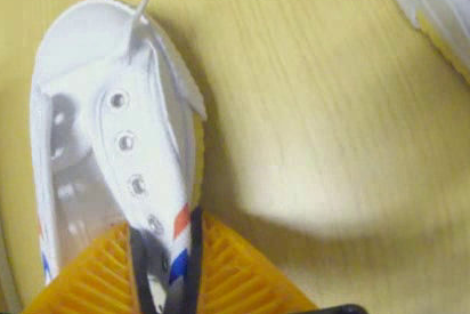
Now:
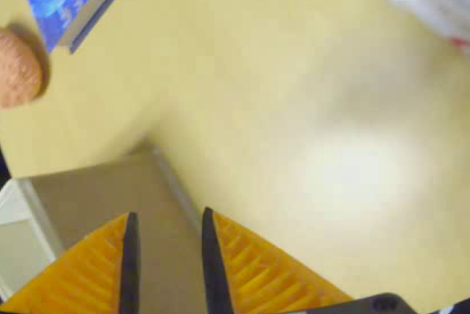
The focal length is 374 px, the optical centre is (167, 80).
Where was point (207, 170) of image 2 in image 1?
[24, 175]
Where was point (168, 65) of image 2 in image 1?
[37, 20]
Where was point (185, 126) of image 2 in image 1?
[22, 106]
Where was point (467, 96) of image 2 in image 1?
[454, 183]
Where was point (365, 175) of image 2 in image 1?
hidden
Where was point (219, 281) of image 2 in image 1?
on the gripper
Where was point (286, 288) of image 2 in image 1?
on the gripper
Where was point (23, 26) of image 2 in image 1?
out of view
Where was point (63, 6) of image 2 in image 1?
out of view
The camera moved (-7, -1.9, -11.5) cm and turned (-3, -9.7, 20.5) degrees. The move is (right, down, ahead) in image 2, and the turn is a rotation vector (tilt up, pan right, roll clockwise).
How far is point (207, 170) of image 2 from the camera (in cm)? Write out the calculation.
In image 1: (24, 175)
Lens distortion: too large to triangulate
Estimated depth ≈ 37.9 cm
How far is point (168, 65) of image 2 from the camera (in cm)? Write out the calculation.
In image 1: (37, 20)
Lens distortion: too large to triangulate
Estimated depth ≈ 40.2 cm
